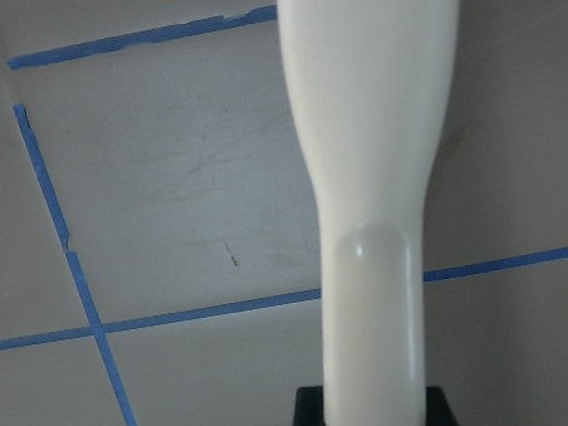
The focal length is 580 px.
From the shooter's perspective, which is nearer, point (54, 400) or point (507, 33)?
point (507, 33)

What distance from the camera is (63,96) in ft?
1.552

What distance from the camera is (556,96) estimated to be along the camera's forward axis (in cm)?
44.5

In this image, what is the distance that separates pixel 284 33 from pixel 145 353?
47.0cm

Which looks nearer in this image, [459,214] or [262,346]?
[459,214]

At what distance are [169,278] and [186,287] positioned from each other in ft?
0.056

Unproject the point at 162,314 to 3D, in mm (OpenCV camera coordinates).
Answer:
(-109, 92, 535)

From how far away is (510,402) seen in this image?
54.4cm

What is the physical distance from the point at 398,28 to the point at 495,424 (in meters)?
0.527

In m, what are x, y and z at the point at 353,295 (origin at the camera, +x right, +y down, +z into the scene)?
(0.016, 0.019, 0.132)

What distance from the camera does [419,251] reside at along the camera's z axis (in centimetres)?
13.4

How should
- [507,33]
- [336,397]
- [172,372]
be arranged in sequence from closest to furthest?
[336,397]
[507,33]
[172,372]

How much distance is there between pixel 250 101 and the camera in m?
0.464

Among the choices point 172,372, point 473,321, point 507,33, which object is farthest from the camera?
point 172,372

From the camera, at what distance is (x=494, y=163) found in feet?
1.533

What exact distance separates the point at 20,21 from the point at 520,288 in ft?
1.516

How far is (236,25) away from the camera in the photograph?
0.446 meters

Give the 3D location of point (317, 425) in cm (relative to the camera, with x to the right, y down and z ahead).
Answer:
(0.8, 4.9, 13.5)

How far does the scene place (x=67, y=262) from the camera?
20.58 inches

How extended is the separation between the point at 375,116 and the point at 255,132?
0.352 meters

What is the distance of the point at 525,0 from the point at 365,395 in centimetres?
38.9

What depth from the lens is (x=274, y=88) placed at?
0.460 m

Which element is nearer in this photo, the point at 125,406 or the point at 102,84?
the point at 102,84
